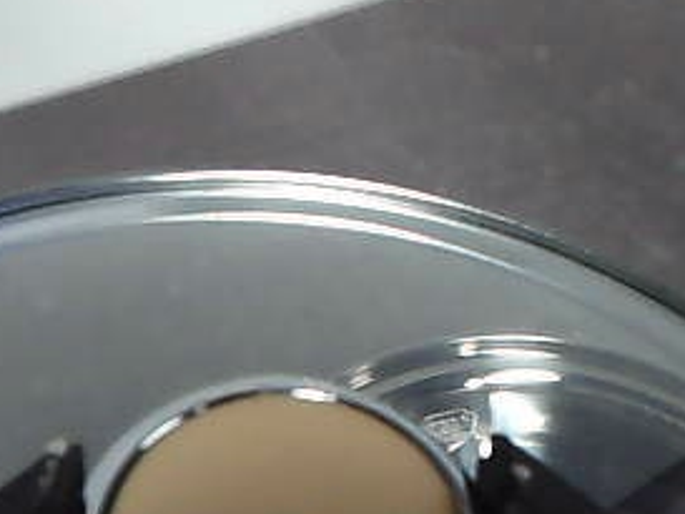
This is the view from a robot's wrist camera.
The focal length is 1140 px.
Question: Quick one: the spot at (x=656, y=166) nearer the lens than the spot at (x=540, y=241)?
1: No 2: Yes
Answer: 1

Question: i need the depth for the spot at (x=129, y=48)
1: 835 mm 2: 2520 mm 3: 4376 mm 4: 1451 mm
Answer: 1

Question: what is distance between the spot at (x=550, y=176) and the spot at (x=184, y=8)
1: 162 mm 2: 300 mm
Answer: 2

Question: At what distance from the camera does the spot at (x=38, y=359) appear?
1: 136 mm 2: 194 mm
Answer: 2

